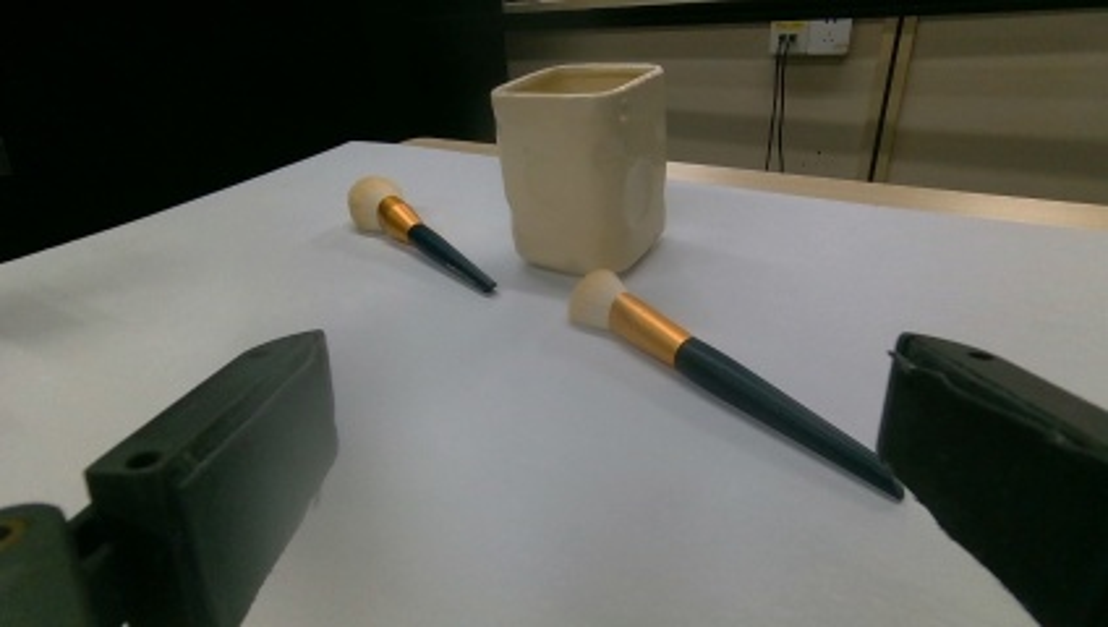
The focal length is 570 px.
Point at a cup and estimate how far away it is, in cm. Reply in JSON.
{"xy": [578, 111], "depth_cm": 28.4}
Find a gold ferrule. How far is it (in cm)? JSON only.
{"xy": [641, 325], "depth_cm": 27.1}
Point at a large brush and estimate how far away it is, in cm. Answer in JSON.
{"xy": [604, 306], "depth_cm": 28.7}
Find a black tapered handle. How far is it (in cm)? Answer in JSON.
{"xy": [714, 372], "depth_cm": 24.0}
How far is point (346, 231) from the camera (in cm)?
45.8
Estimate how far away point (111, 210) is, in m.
0.88
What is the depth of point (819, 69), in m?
1.32
